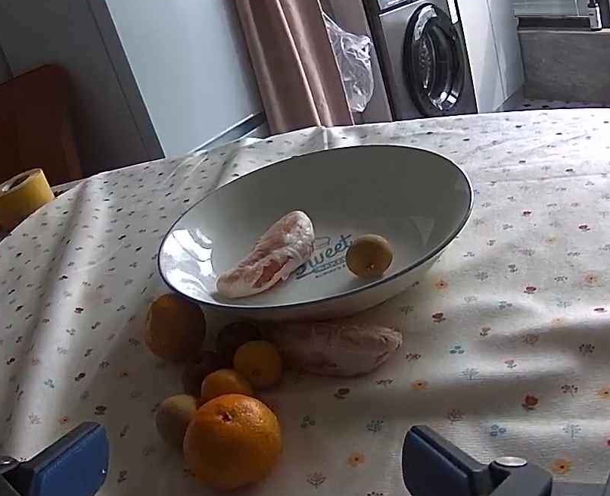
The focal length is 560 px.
In terms of distance to the camera, between the flowered tablecloth near (577, 281) and the white bowl near (434, 174) the larger belongs to the white bowl.
In camera coordinates, the small brown fruit near (368, 254) has a depth of 334 millimetres.
Relative to the camera, the surface at (185, 453) sits at a depth of 232 millimetres.
From the camera, the surface at (222, 251) is more distant than the surface at (368, 360) by 128 millimetres.
In this photo, of the surface at (446, 20) and the surface at (154, 445), the more distant one is the surface at (446, 20).
In camera coordinates, the surface at (271, 360) has a depth of 281 millimetres.
The image puts the surface at (48, 235) at a depth of 574 millimetres.
